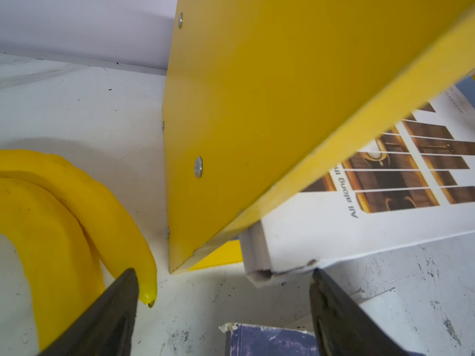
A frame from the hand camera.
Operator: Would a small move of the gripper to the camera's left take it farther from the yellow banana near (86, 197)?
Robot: no
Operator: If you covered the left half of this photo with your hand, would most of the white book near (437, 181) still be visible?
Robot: yes
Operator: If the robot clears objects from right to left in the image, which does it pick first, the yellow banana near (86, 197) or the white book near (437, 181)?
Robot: the white book
